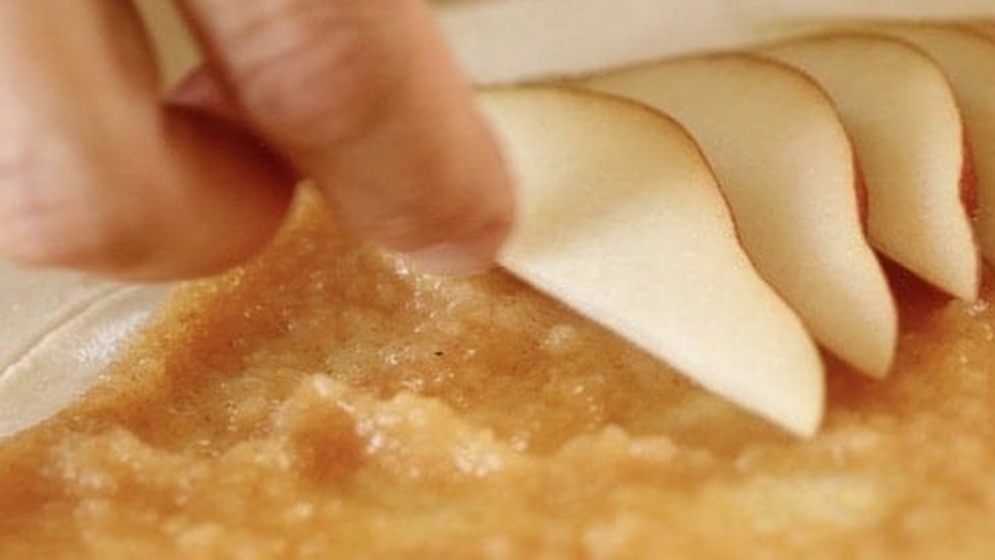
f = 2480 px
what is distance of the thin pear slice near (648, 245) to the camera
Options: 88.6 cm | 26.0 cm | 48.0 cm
26.0 cm

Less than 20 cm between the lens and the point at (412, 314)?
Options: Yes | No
No

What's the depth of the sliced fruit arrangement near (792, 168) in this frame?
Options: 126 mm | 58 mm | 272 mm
272 mm

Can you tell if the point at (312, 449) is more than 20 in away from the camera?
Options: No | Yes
No

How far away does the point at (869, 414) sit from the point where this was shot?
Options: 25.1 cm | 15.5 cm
25.1 cm

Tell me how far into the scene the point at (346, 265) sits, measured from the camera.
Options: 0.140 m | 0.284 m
0.284 m

